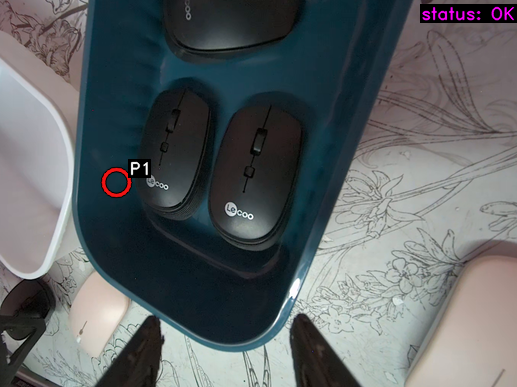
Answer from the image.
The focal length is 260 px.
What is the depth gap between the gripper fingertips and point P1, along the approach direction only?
12.6cm
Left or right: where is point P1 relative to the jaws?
left
